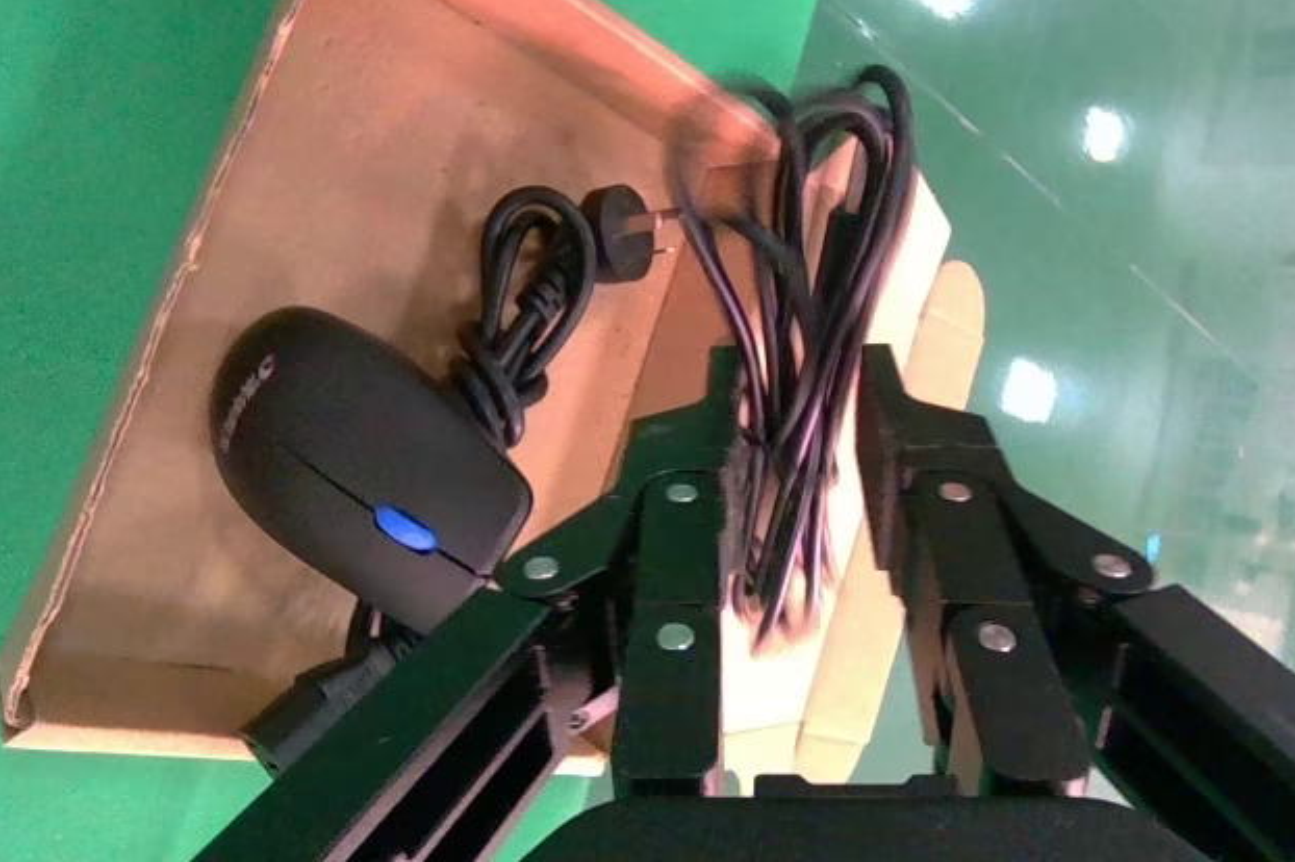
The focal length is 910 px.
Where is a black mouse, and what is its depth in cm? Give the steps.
Pixel: (361, 467)
Edge pixels: (292, 552), (425, 374)
Size in the image = √((425 - 292)² + (552 - 374)²) = 222 px
True size ≈ 6.1 cm
Depth = focal length × true size / size in the image = 910 × 6.1 / 222 = 25.0 cm
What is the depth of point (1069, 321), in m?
1.798
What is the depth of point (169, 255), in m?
0.241
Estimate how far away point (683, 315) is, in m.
0.346
